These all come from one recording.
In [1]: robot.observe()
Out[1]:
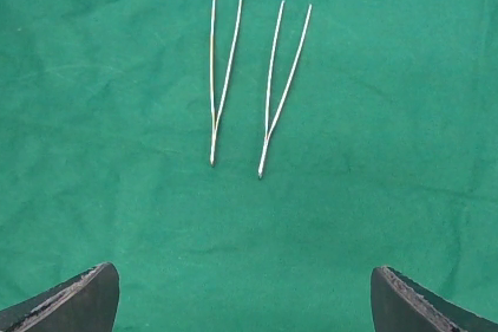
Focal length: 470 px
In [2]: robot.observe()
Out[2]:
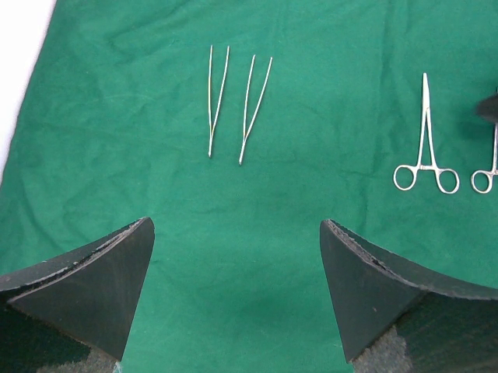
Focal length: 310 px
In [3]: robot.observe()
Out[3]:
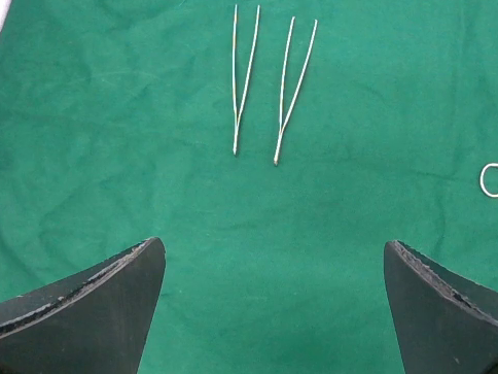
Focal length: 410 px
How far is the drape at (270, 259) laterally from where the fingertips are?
1.1 centimeters left
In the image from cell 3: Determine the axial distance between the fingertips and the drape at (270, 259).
Approximately 9.2 centimeters
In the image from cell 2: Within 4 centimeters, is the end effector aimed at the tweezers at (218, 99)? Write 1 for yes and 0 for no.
0
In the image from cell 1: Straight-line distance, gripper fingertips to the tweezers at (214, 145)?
Approximately 20.1 centimeters
